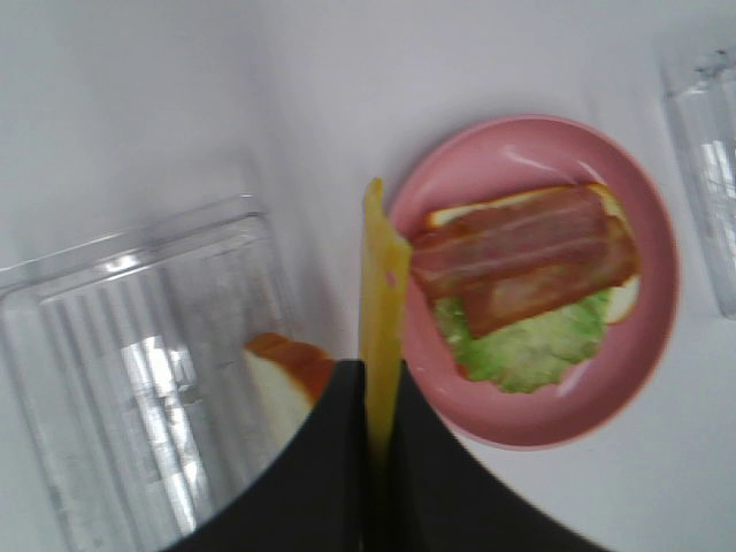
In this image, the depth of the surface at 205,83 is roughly 33.9 centimetres.
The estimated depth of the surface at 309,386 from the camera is 22.5 centimetres.
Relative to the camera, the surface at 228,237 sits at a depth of 34.0 centimetres.
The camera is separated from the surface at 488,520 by 6.4 centimetres.
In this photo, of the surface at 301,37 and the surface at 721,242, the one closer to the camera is the surface at 301,37.
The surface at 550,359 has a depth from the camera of 35.9 centimetres.
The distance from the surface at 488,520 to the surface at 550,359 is 31.5 centimetres.
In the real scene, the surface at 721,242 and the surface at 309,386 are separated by 35.6 centimetres, point to point.
